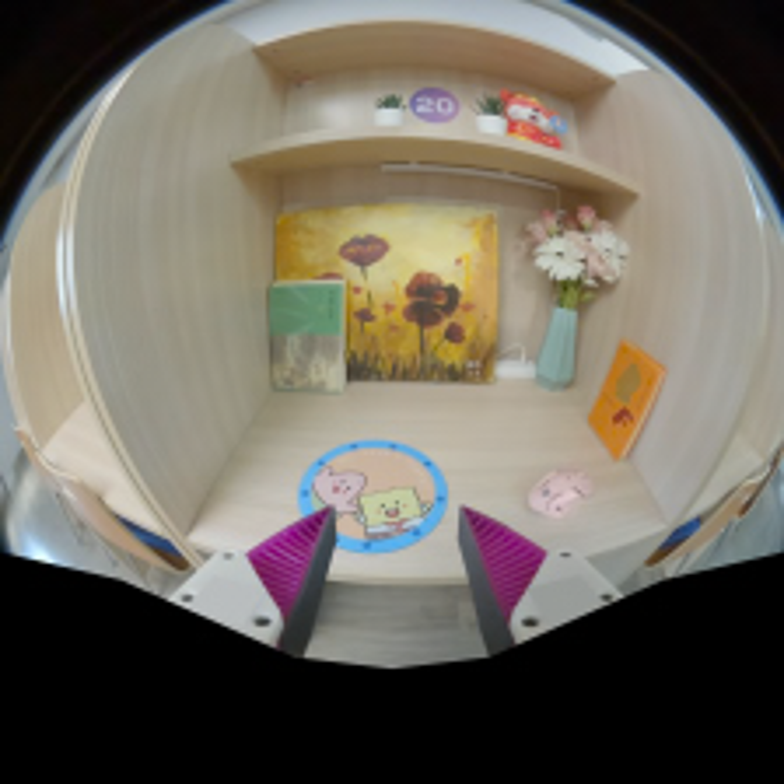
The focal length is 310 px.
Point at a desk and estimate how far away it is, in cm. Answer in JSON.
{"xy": [491, 470], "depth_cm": 45.7}
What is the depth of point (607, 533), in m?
0.318
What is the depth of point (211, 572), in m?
0.077
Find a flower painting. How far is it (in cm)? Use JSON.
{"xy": [393, 295], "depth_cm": 63.4}
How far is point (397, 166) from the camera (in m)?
0.517
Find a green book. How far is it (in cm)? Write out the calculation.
Position in the image: (306, 337)
Edges: (308, 281), (308, 390)
Size in the image = 390 - 281 = 109 px
True size: about 23.6 cm
Depth = focal length * true size / size in the image = 310 * 23.6 / 109 = 67.1 cm
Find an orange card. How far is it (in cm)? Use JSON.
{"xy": [628, 397], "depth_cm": 42.5}
